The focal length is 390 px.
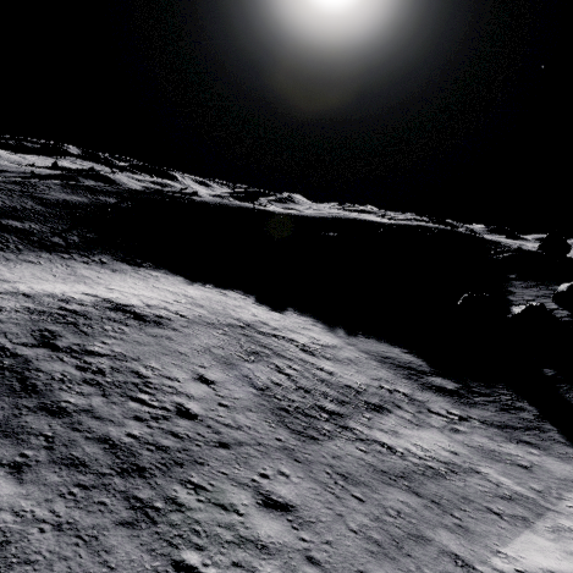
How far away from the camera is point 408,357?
1157 inches

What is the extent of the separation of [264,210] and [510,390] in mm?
49129

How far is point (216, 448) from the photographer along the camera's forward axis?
14984mm

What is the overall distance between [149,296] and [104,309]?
5.18 m

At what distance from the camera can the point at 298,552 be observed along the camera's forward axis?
11.5 m

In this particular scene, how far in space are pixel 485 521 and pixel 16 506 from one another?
15.9 metres

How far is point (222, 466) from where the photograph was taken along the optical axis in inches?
559

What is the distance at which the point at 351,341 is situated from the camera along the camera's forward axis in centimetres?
3067

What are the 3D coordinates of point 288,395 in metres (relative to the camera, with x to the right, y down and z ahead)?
(0.08, 5.65, 20.07)

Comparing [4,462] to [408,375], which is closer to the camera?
[4,462]

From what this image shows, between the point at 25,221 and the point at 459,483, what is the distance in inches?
1871

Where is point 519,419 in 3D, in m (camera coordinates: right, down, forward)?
(13.00, 7.52, 22.54)

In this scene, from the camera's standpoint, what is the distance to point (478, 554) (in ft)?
43.6

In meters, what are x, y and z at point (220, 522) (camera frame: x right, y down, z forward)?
(-2.06, 7.34, 11.90)

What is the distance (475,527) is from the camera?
14.4 meters

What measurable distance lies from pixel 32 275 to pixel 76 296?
6.58 m

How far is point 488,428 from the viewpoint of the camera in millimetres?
21650

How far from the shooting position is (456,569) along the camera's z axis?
40.8 feet

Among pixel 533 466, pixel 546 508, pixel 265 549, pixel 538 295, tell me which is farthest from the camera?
pixel 538 295

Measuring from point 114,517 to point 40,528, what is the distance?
74.7 inches

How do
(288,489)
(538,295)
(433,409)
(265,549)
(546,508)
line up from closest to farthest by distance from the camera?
(265,549) → (288,489) → (546,508) → (433,409) → (538,295)

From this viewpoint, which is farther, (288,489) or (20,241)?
(20,241)

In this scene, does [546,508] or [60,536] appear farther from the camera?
[546,508]
